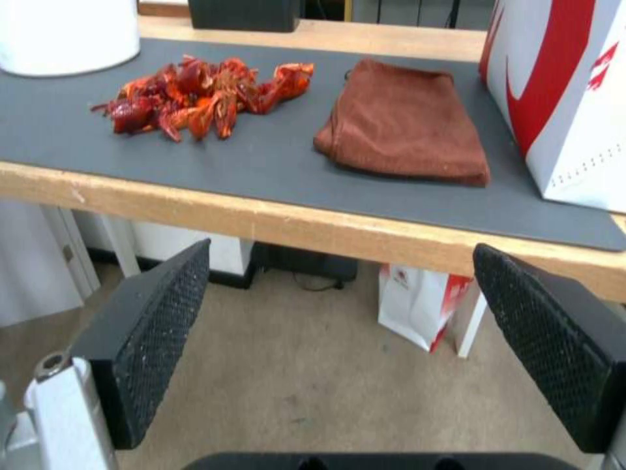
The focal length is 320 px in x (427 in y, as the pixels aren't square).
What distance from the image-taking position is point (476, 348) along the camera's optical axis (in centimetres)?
106.1

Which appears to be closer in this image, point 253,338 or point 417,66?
point 417,66

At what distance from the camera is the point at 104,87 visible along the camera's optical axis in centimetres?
41.4

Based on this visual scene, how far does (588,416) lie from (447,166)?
19.8 centimetres

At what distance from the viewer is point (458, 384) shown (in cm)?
98.6

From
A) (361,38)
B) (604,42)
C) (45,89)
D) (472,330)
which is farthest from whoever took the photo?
(472,330)

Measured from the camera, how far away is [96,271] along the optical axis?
1278 mm

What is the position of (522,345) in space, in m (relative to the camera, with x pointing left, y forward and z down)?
(-0.063, 0.095, 0.025)

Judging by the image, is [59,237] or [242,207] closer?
[242,207]

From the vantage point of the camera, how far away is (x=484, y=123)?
1.134 ft

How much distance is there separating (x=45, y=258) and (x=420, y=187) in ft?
4.24

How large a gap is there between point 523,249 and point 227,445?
0.90 metres

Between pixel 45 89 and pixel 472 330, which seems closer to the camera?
pixel 45 89

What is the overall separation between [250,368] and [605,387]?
3.414ft

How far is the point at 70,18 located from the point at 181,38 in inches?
8.65

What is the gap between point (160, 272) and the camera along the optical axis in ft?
0.31

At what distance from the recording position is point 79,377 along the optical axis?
2.54 inches

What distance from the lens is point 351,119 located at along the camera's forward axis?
305 mm

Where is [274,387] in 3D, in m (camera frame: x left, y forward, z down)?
(0.125, 0.988, 0.353)

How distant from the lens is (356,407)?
0.95 metres

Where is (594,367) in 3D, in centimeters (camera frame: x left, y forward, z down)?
(-6.2, 7.0, 2.2)

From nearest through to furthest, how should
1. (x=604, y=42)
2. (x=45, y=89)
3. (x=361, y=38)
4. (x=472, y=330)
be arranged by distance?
(x=604, y=42)
(x=45, y=89)
(x=361, y=38)
(x=472, y=330)

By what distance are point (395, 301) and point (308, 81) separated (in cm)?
77.0
